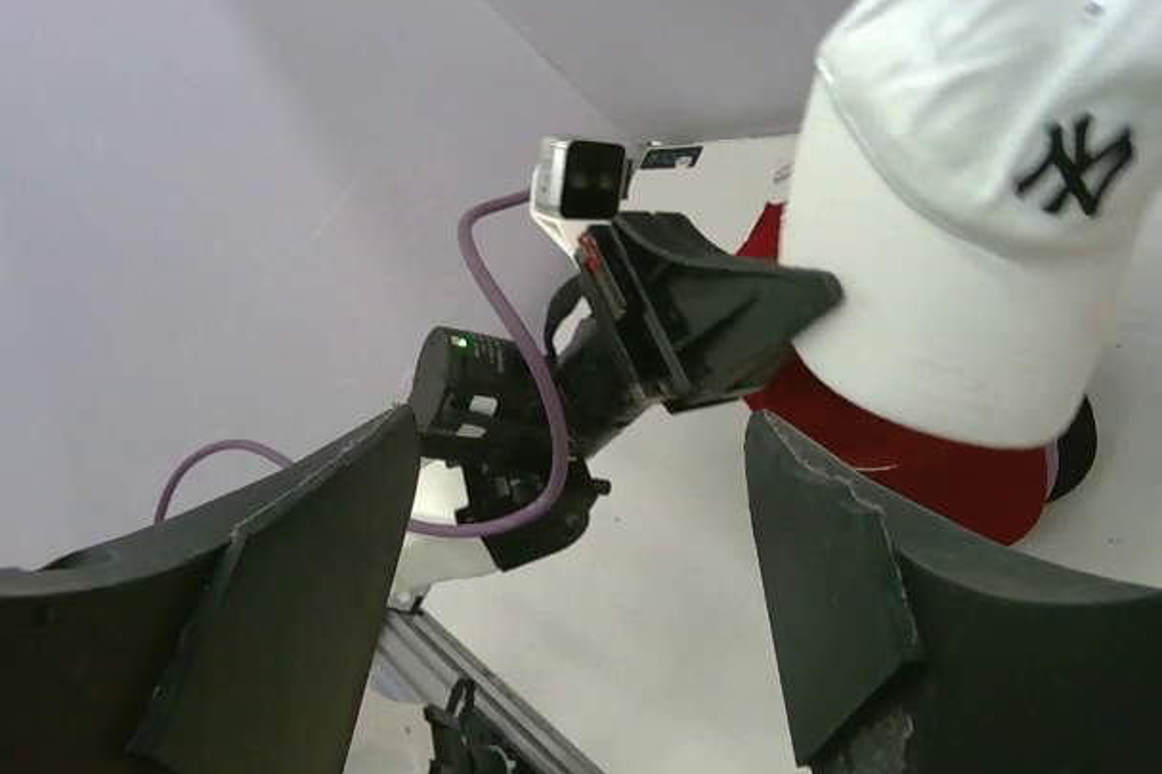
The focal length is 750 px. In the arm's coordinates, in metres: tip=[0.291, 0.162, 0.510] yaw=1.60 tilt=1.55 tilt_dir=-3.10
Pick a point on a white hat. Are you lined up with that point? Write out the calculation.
White hat: at (1013, 92)
Going straight down, the gripper lands at: (1127, 758)
Gap right in the picture ≈ 0.096 m (as if seen from straight overhead; perspective puts the point's pixel left of the landing spot)
Gap up in the picture ≈ 0.141 m
Picture right, in the arm's axes = (cos(yaw), sin(yaw)) = (cos(1.60), sin(1.60)) = (-0.029, 1.000)
Picture up, in the arm's axes = (-sin(yaw), cos(yaw)) = (-1.000, -0.029)
Move = gap right × picture right + gap up × picture up = 0.096 × (-0.029, 1.000) + 0.141 × (-1.000, -0.029) = (-0.144, 0.092) m
Goal = tip + move = (0.291, 0.162) + (-0.144, 0.092) = (0.147, 0.254) m
Distance to move = √((-0.144)² + 0.092²) = 0.171 m
Lined up (within 0.02 m)? 0.171 ≥ 0.02, so no
